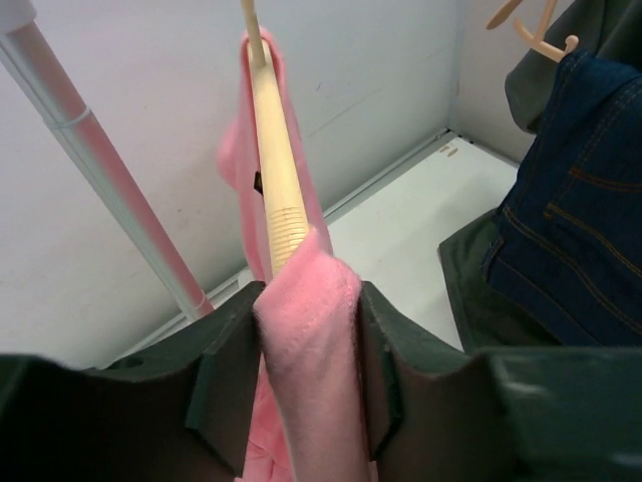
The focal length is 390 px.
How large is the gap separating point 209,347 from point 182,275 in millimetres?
227

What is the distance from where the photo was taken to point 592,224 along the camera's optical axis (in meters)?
0.343

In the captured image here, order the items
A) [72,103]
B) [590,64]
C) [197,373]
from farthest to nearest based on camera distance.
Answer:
[590,64] > [72,103] > [197,373]

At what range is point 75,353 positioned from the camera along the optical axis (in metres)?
0.562

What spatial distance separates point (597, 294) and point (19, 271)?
61.3 cm

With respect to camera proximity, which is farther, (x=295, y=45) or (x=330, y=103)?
(x=330, y=103)

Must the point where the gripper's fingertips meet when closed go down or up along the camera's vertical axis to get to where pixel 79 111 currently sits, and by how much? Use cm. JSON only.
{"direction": "up", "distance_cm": 8.2}

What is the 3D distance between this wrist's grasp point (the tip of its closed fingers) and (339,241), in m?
0.525

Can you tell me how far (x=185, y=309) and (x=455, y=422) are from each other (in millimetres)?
309

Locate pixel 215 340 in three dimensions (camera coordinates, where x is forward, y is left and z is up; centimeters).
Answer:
(8.9, 2.5, -2.2)

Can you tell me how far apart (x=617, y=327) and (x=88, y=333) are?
0.638m

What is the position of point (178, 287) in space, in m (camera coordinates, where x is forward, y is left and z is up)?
(0.299, 0.111, -0.032)

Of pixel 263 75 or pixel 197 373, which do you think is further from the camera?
pixel 263 75

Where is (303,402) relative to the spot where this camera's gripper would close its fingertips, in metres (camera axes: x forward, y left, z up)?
(-0.029, 0.000, -0.032)

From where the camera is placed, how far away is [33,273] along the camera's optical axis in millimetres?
463

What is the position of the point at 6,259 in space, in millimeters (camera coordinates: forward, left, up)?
(436, 358, -15)

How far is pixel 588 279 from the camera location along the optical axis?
1.182 ft

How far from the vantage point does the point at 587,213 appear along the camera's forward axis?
344 mm

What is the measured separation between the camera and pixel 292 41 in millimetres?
523

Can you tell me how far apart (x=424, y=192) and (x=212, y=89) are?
1.347ft

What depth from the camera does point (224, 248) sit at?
2.098 feet

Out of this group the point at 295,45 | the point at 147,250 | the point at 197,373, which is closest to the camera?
the point at 197,373

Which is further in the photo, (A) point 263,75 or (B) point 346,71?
(B) point 346,71

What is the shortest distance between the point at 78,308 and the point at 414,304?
0.471 m

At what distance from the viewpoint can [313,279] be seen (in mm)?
126

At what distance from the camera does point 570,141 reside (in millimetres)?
343

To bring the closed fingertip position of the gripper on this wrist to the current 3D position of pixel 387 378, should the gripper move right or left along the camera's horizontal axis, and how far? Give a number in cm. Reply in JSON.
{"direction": "right", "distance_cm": 1.8}
